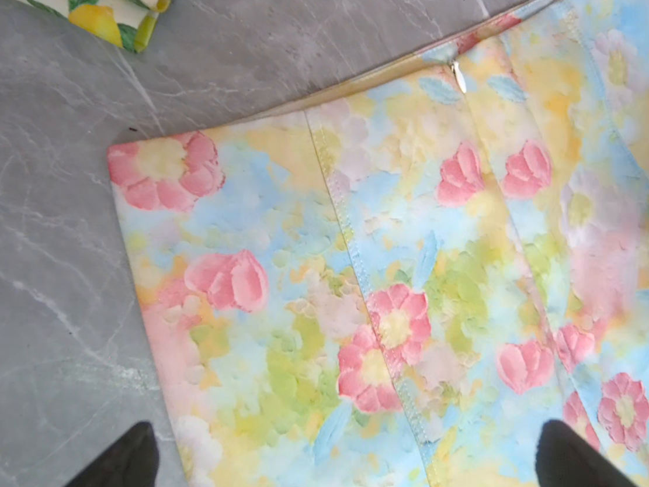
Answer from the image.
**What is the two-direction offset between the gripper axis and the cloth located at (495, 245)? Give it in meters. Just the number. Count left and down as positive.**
[-0.086, 0.032]

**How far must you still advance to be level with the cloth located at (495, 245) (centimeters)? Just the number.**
14.4

